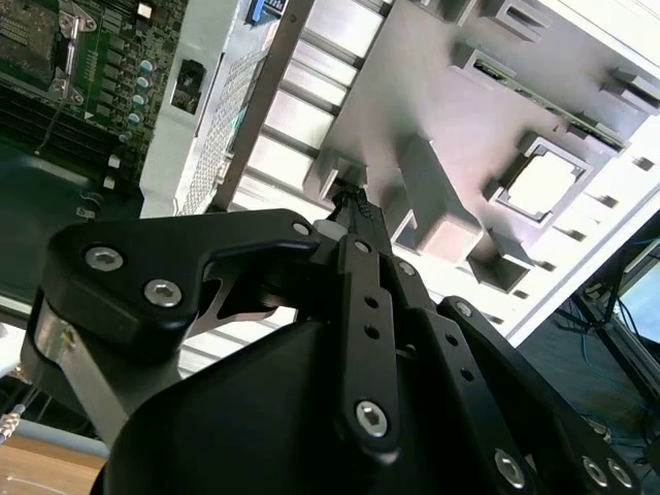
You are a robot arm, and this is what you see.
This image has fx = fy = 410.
deeper object, the cpu at pixel (541, 185) vs the spot at (204, 275) = cpu at pixel (541, 185)
camera-to-tray at pixel (414, 84) distance (cm) = 31
lens-to-spot at (355, 93) distance (cm) = 31
